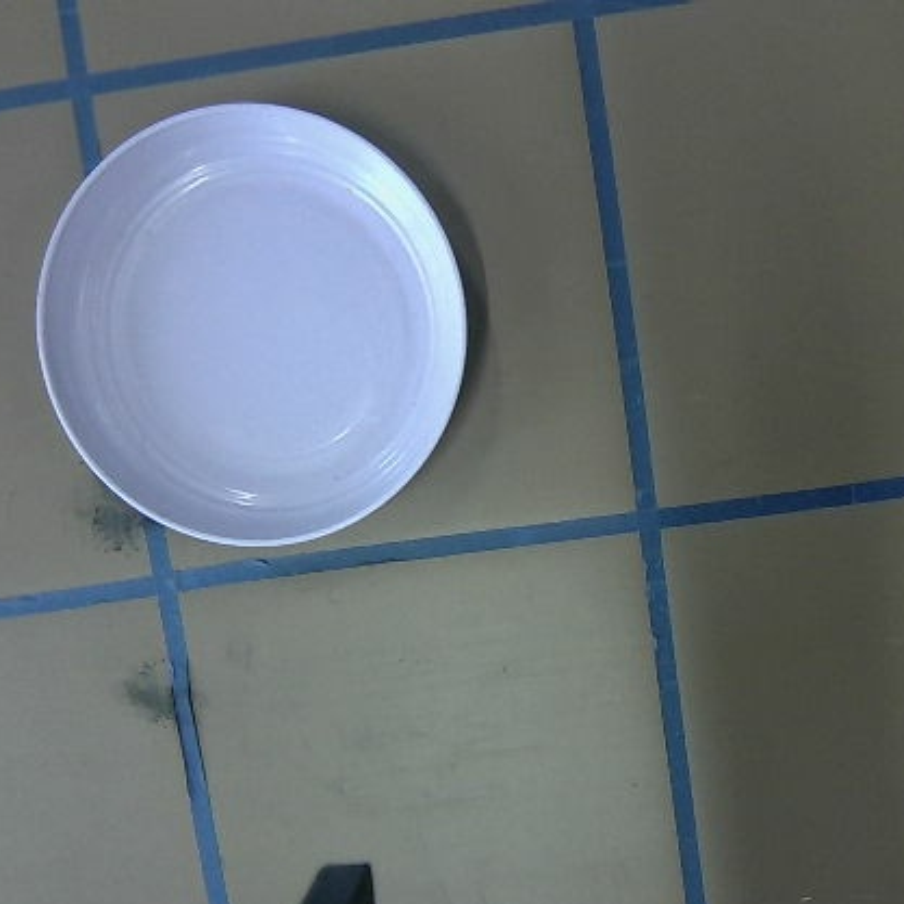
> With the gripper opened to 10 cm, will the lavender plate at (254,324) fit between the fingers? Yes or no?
no
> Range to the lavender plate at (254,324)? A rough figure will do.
approx. 19 in
